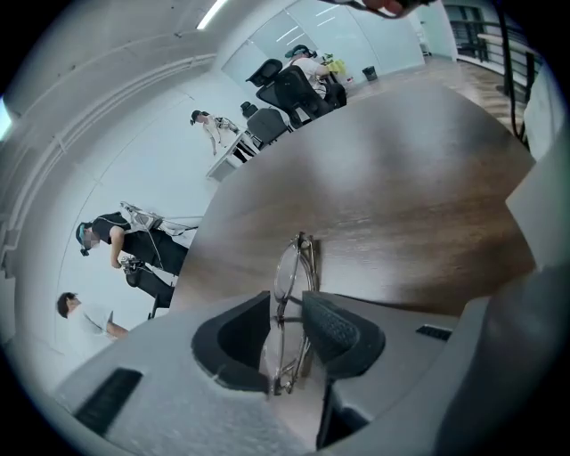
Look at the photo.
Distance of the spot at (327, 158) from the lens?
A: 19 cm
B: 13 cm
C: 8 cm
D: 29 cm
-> A
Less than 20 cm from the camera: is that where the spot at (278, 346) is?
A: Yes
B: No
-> A
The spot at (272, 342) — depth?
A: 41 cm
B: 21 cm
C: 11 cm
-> C
